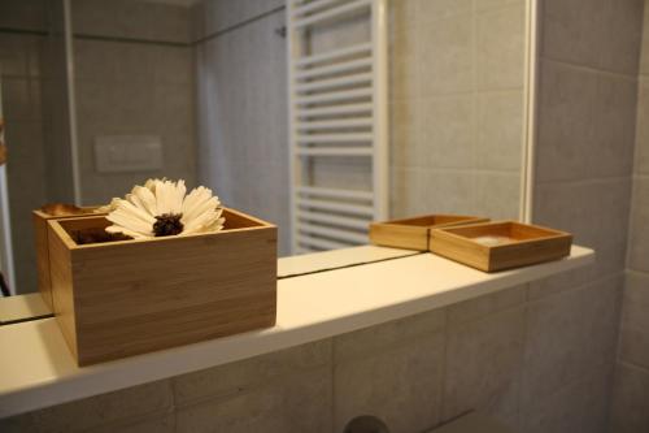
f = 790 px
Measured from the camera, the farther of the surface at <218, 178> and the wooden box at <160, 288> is the surface at <218, 178>.
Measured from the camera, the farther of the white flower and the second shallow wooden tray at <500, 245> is the second shallow wooden tray.
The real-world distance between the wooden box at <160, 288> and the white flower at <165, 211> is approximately 83 millimeters.
